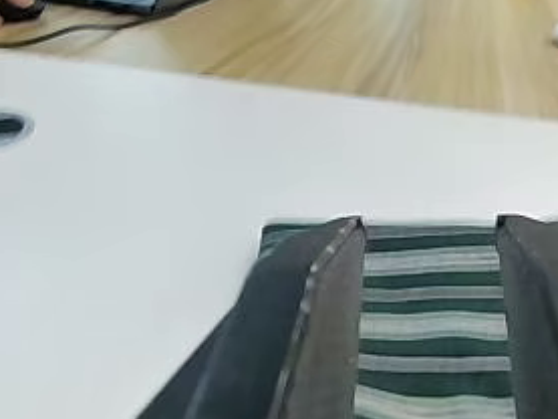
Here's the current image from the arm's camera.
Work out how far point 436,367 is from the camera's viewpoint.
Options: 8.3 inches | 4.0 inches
8.3 inches
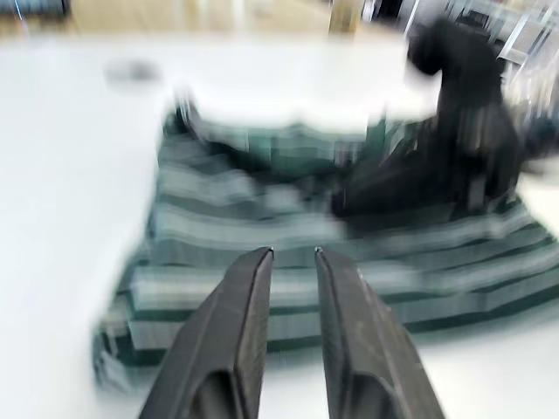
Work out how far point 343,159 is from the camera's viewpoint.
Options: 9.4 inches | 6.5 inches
9.4 inches
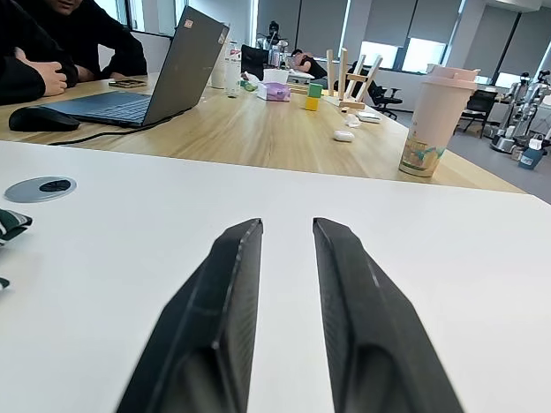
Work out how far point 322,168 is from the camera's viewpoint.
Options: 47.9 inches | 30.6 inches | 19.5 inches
19.5 inches
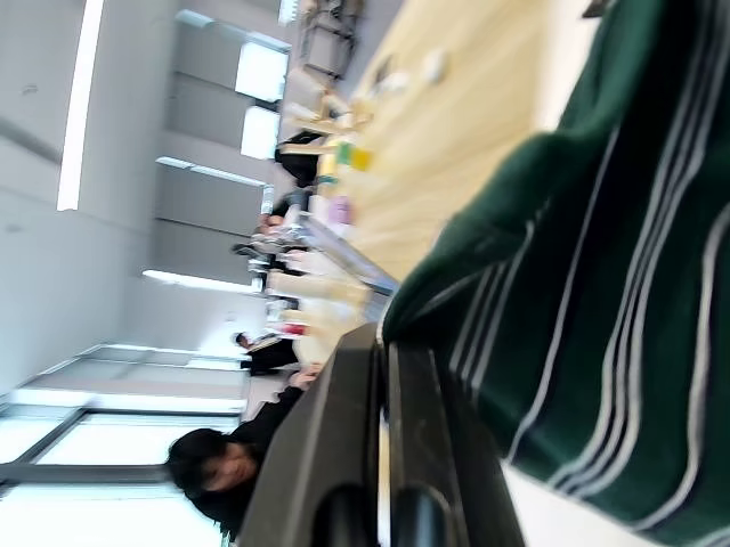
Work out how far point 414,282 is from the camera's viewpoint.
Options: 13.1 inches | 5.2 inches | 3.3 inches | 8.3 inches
3.3 inches
